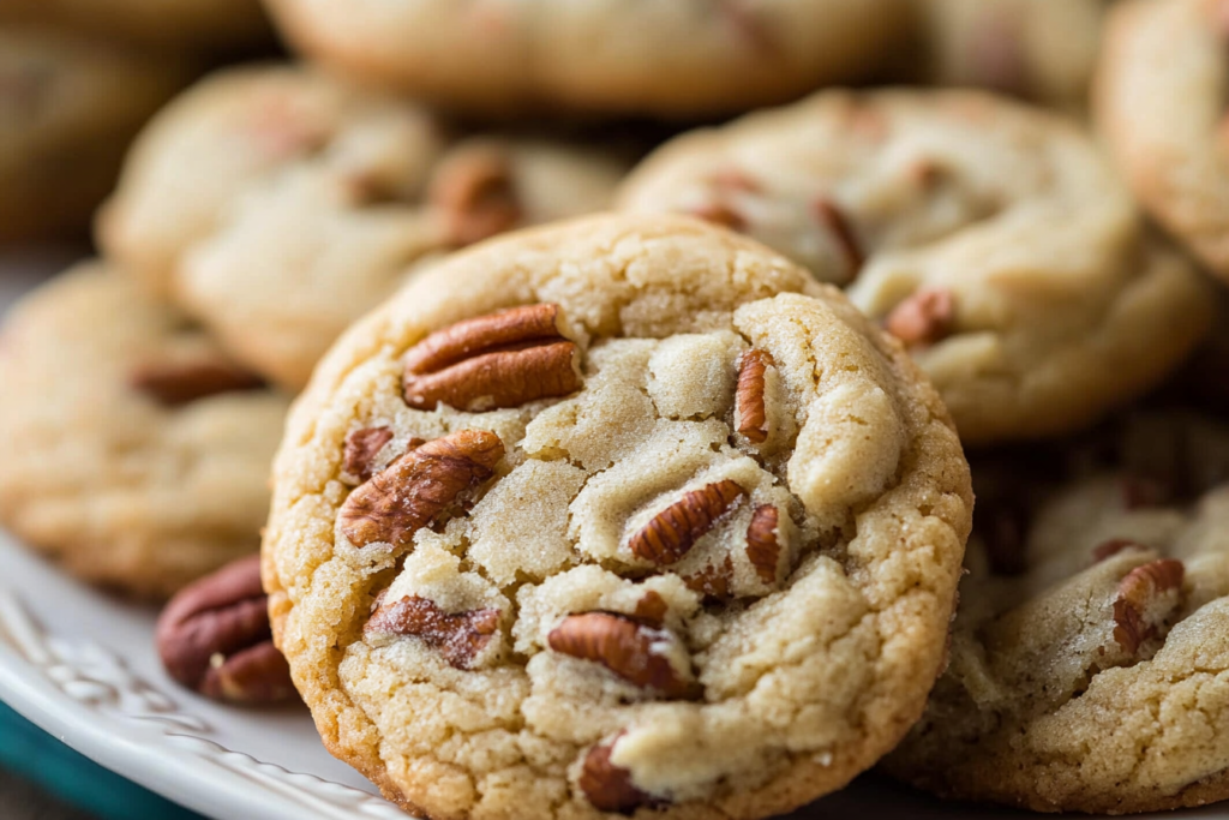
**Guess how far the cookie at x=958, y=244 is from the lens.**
22.0 cm.

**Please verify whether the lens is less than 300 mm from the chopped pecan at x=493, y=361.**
Yes.

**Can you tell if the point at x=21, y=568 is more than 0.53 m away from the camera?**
No.

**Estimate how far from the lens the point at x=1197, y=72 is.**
22.7 cm.

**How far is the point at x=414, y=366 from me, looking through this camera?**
19.2 cm.

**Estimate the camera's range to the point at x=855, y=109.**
24.1 cm.

